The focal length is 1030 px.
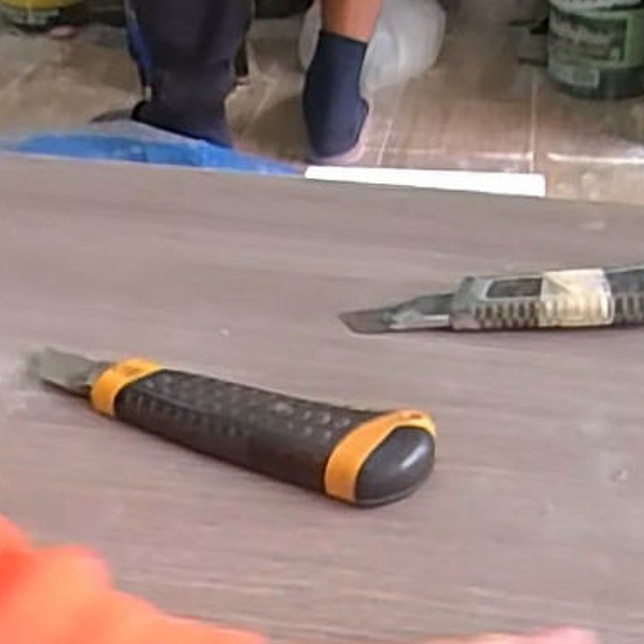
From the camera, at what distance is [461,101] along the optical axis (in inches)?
58.77

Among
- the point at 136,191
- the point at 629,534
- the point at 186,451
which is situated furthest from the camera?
the point at 136,191

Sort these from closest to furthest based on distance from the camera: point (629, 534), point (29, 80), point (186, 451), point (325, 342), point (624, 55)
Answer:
point (629, 534), point (186, 451), point (325, 342), point (624, 55), point (29, 80)

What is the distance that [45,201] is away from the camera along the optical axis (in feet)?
1.89

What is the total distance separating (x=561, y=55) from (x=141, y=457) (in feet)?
4.09

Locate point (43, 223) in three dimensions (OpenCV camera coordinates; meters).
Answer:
(-0.145, -0.052, 0.551)

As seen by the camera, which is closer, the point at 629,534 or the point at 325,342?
the point at 629,534

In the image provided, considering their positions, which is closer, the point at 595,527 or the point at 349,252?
the point at 595,527

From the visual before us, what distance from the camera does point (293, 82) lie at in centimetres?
160.3

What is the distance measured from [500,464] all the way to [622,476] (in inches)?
1.74

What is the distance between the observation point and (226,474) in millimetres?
383

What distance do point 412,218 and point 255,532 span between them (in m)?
0.23

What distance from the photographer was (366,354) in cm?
44.0

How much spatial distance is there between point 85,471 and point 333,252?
17.7 cm

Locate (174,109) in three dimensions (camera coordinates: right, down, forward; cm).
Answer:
(-17.8, -25.8, 125.8)

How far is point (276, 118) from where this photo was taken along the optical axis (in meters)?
1.52

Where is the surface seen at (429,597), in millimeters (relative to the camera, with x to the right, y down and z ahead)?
(34, 87, 327)

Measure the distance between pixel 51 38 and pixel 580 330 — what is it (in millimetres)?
1511

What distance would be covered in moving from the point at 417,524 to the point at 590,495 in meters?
0.06

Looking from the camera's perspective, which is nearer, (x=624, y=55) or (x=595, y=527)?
(x=595, y=527)

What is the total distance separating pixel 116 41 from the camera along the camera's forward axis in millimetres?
1784

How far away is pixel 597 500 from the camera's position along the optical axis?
35.6 centimetres

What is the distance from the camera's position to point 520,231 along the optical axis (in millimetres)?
515
